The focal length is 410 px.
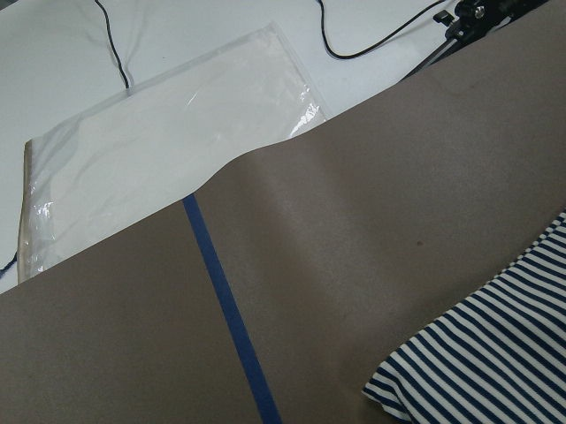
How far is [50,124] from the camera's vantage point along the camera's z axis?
1.821 ft

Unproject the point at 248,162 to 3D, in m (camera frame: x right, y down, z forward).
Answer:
(-0.025, -0.038, 0.303)

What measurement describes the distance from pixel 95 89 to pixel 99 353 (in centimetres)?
42.2

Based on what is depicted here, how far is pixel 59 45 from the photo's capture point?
642 millimetres

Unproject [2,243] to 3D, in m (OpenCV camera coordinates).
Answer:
(-0.326, 0.034, 0.475)

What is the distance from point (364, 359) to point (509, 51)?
238 millimetres

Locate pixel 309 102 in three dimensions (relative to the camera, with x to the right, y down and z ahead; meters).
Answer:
(0.029, -0.125, 0.457)

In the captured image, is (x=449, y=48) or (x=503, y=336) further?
(x=449, y=48)

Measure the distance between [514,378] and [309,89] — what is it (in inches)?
14.19

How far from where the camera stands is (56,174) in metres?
0.506

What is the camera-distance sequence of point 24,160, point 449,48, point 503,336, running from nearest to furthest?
1. point 503,336
2. point 449,48
3. point 24,160

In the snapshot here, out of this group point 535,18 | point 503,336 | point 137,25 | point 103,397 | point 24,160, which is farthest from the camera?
point 137,25

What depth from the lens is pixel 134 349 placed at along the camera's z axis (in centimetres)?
26.3

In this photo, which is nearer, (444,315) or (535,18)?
(444,315)

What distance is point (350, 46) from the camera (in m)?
0.482

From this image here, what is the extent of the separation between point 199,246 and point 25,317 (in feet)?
0.458

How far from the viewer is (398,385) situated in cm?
20.2

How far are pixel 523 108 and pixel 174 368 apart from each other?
27.8cm

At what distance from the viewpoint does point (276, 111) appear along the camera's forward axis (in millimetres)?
463

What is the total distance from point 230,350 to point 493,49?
278 millimetres

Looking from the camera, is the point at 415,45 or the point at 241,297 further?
the point at 415,45

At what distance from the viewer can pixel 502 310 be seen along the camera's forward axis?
20.7cm

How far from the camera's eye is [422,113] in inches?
11.33
